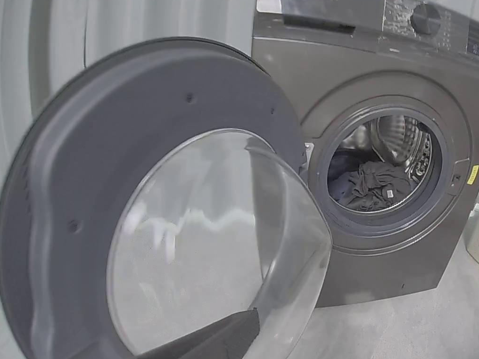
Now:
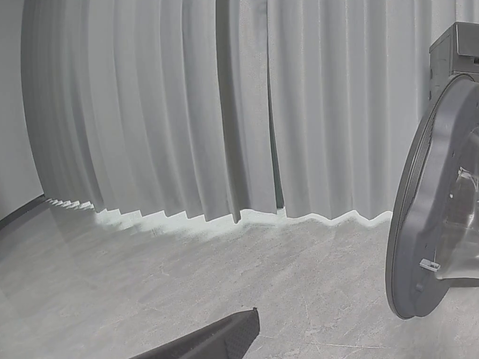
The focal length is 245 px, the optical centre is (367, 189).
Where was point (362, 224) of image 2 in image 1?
[206, 227]
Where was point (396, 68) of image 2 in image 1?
[235, 36]
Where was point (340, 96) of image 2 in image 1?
hidden
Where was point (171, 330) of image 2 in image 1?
out of view
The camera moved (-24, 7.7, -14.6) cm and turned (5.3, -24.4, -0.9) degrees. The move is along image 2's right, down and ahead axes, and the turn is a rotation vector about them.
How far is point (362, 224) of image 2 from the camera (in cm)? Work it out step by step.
Match in image 1: (206, 227)
Lens distortion: too large to triangulate
Depth by eye ≈ 128.0 cm
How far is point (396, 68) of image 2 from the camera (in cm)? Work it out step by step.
Match in image 1: (235, 36)
Lens distortion: too large to triangulate
Depth by eye ≈ 102.2 cm
